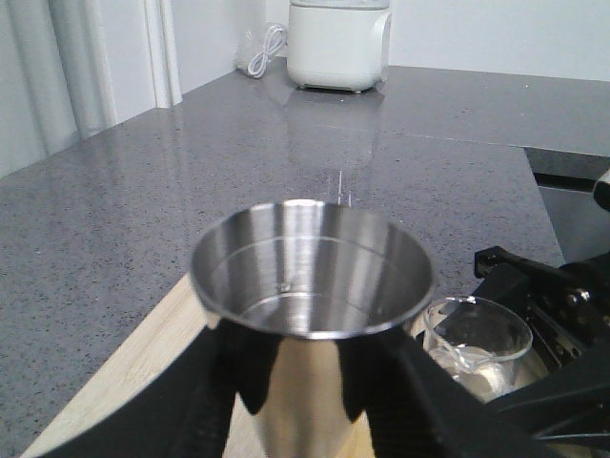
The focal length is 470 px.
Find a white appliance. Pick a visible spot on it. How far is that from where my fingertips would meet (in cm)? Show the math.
Where the fingertips would meet: at (304, 343), depth ≈ 11.6 cm
White appliance: at (339, 37), depth ≈ 93.8 cm
Forward = object depth - fingertip depth = 93.8 - 11.6 = 82.2 cm
Right of the fingertips ≈ 6.8 cm
Down from the fingertips ≈ -37.5 cm
Total distance = sqrt(forward^2 + right^2 + down^2) = sqrt(82.2^2 + 6.8^2 + (-37.5)^2) = 90.6 cm
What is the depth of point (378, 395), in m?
0.103
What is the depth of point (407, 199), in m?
0.553
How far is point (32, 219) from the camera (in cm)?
47.5
